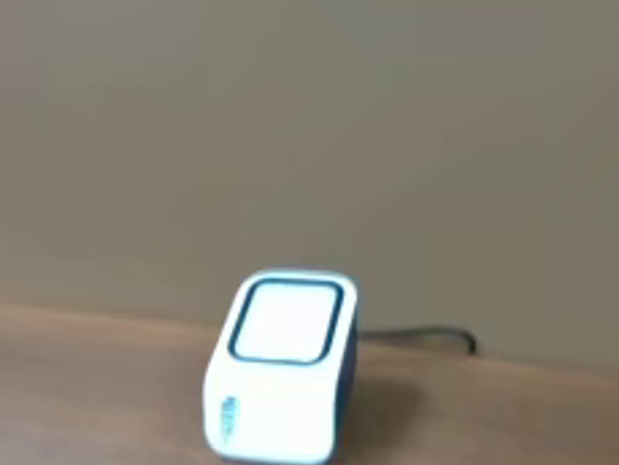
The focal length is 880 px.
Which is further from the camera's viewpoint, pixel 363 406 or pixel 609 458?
pixel 363 406

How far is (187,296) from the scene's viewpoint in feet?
2.609

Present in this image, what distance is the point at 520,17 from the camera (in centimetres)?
60.6

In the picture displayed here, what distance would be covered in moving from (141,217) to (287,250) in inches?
5.37

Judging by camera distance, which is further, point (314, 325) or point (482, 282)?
point (482, 282)

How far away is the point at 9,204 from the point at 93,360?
17.9cm

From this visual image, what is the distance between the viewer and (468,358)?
2.330 feet

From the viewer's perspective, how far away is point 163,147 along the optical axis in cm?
74.5

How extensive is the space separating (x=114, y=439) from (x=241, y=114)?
265mm

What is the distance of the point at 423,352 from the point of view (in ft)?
2.378

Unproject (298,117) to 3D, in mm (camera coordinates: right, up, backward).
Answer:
(-7, 91, -693)

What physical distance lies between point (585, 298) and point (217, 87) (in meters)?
0.334

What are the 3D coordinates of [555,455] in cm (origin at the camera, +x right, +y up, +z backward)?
(16.6, -14.9, -58.5)

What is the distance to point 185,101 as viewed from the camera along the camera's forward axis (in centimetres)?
72.1

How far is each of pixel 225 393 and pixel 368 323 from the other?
0.619 ft

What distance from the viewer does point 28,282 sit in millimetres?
850

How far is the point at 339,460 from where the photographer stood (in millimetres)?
596

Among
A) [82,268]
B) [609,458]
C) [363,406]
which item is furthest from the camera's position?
[82,268]

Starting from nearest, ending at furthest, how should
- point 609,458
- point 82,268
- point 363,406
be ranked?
point 609,458
point 363,406
point 82,268

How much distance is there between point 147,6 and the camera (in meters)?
0.699

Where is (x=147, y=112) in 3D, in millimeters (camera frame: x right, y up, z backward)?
(-133, 101, -737)

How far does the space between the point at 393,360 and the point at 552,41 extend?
28.2cm
